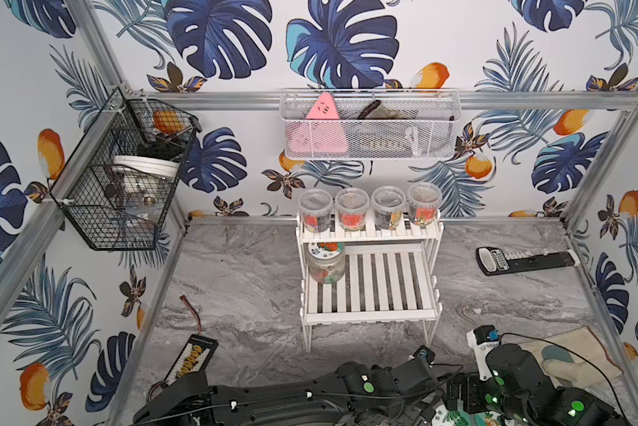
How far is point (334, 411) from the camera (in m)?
0.521
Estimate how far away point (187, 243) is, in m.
1.200
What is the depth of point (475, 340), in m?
0.729
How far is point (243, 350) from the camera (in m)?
0.974
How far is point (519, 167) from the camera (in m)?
1.133
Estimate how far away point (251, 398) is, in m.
0.478
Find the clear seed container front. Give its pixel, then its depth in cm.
(352, 203), 79.8 cm
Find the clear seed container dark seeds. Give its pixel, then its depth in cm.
(388, 203), 80.1 cm
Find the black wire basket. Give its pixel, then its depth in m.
(115, 194), 0.946 m
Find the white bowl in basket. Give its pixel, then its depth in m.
(136, 170), 0.799 m
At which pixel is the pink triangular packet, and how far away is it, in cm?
(322, 132), 96.2 cm
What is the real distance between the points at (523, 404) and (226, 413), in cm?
40.4
